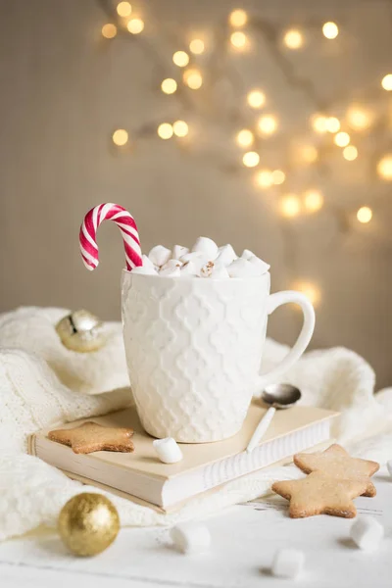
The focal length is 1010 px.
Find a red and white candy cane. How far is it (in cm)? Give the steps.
Pixel: (122, 226)
Opposite edges: (83, 221), (140, 250)
Span in the image = √((140 − 83)² + (250 − 221)²) = 64 px
Actual span ≈ 4.0 cm
Depth = focal length × actual span ÷ span in the image = 1010 × 4.0 ÷ 64 = 63.1 cm
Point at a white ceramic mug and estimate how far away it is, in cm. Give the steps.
Pixel: (200, 350)
Opposite edges: (139, 416), (269, 273)
Span in the image = √((269 − 139)² + (416 − 273)²) = 193 px
Actual span ≈ 11.8 cm
Depth = focal length × actual span ÷ span in the image = 1010 × 11.8 ÷ 193 = 61.8 cm
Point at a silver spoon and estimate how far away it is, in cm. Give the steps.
Pixel: (274, 403)
Opposite edges: (246, 450), (289, 384)
Span in the image = √((289 − 246)² + (450 − 384)²) = 79 px
Actual span ≈ 5.5 cm
Depth = focal length × actual span ÷ span in the image = 1010 × 5.5 ÷ 79 = 70.3 cm
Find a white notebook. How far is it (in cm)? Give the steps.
Pixel: (194, 461)
Opposite edges: (29, 452), (329, 437)
Span in the image = √((329 − 29)² + (452 − 437)²) = 300 px
Actual span ≈ 18.2 cm
Depth = focal length × actual span ÷ span in the image = 1010 × 18.2 ÷ 300 = 61.3 cm
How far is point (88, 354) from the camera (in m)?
0.82
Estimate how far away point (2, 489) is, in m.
0.58
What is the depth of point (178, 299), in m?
0.60
